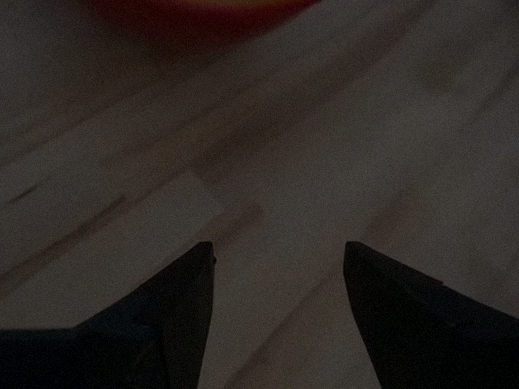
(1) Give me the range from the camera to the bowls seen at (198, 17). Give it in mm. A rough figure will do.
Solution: 198 mm.
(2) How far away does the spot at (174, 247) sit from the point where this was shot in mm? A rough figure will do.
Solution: 250 mm.
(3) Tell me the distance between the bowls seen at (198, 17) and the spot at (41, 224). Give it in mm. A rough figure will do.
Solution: 163 mm.
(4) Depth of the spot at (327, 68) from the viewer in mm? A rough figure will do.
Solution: 341 mm.
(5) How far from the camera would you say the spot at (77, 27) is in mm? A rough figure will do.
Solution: 263 mm.
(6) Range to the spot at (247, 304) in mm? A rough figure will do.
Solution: 258 mm.
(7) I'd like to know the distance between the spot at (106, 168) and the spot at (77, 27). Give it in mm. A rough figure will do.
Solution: 115 mm.
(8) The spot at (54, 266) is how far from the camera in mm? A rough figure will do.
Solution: 220 mm.
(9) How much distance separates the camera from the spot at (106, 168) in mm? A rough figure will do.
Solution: 246 mm.
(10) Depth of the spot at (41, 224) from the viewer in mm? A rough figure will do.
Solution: 223 mm.
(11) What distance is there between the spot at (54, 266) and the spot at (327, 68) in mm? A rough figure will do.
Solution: 286 mm.
